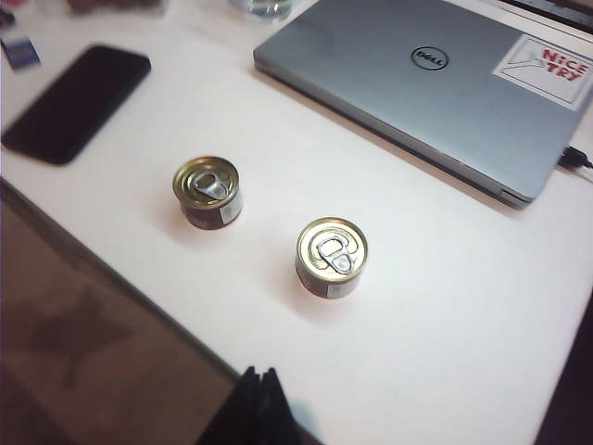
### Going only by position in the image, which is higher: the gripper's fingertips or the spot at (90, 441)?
the gripper's fingertips

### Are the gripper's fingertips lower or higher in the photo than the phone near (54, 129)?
lower

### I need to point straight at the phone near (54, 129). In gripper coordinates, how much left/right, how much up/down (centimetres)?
left by 24.0 centimetres, then down by 5.8 centimetres

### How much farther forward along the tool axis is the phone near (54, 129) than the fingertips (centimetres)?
33.3 centimetres

